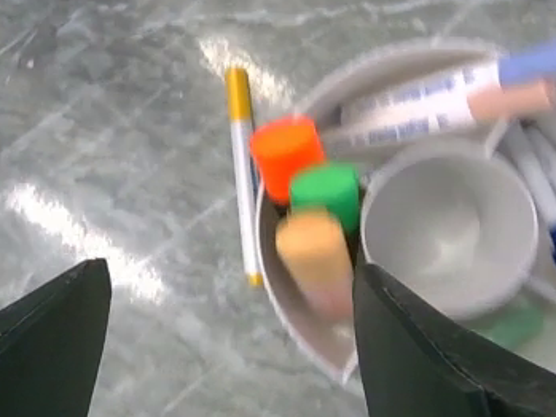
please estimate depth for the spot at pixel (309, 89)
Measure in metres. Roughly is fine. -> 0.35
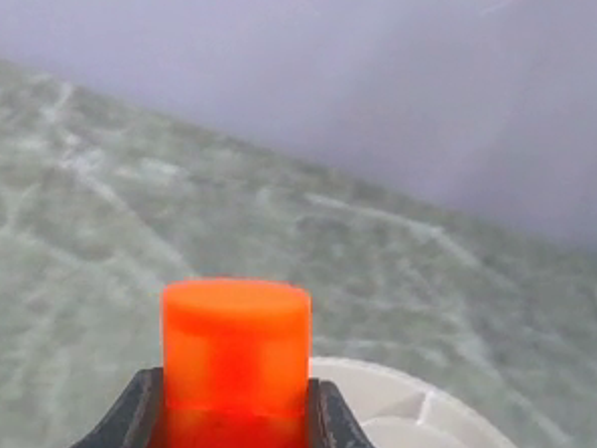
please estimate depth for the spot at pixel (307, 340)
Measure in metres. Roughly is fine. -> 0.14
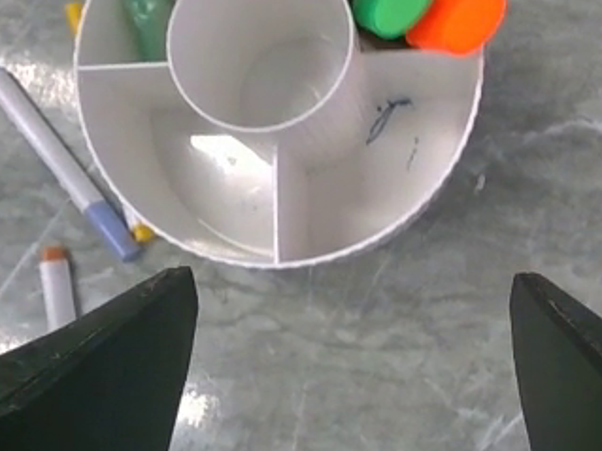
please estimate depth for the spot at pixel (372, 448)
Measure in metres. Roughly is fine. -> 0.35
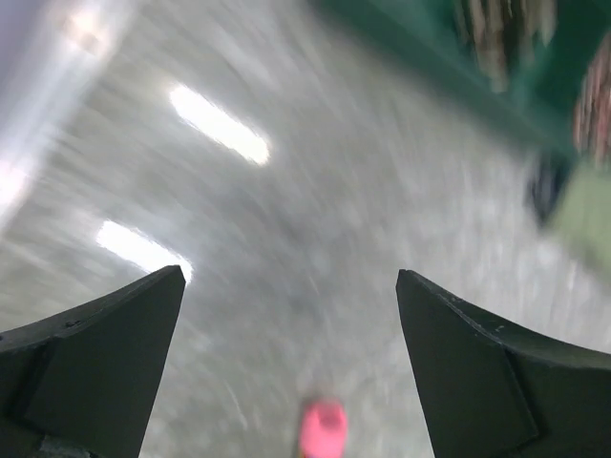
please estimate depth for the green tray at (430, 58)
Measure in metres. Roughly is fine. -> 0.28
